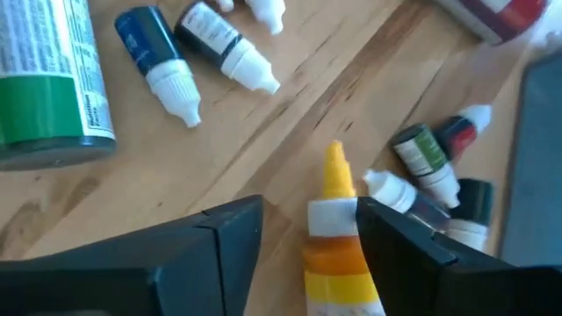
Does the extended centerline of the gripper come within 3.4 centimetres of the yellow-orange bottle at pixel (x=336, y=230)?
yes
